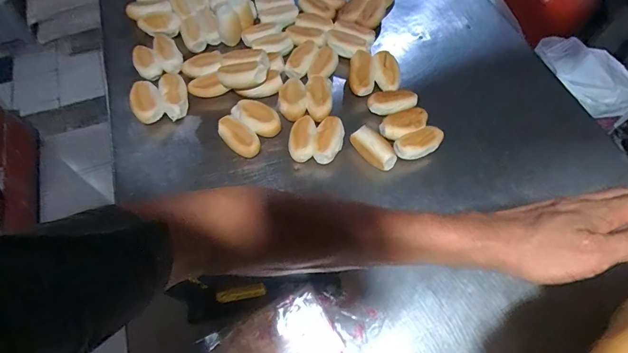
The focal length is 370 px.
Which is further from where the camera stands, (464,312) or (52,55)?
(52,55)

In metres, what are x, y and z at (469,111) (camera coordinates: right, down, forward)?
(0.301, -0.127, 0.715)

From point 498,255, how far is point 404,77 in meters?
0.542

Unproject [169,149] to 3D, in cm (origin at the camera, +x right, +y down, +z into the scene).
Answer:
(-25.8, -4.9, 65.7)

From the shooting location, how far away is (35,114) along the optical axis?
67.59 inches

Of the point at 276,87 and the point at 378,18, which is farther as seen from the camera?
the point at 378,18

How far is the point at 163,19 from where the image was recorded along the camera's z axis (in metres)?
0.757

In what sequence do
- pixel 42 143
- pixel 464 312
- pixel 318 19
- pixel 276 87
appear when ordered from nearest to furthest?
1. pixel 464 312
2. pixel 276 87
3. pixel 318 19
4. pixel 42 143

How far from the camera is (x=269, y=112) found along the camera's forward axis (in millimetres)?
630

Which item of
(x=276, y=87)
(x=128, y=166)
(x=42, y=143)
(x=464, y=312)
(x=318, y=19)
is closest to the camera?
(x=464, y=312)

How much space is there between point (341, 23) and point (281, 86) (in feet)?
0.690

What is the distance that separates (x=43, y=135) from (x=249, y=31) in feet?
4.637

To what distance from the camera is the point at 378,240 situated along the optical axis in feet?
0.935

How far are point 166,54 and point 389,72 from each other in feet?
1.407

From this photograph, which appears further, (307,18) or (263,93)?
(307,18)

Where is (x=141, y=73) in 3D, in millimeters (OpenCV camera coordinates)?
(-323, -193, 688)

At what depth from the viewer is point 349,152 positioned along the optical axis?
620 mm

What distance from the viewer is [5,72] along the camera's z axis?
1.739 metres

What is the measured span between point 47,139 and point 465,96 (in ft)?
5.872

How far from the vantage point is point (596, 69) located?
103.2 cm

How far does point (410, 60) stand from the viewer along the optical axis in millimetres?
773

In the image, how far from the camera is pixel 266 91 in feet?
2.256

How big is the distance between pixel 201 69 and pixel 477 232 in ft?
1.891
